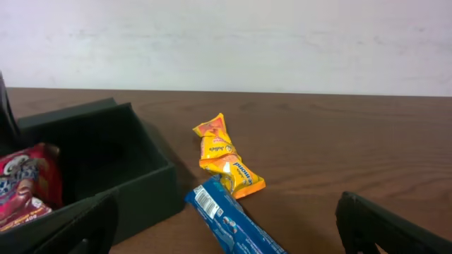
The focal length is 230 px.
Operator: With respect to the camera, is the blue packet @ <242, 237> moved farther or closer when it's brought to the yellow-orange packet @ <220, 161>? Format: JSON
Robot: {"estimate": "farther"}
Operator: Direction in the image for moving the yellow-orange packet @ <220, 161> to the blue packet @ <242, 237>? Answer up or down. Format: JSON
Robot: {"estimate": "down"}
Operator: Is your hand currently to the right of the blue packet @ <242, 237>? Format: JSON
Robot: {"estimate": false}
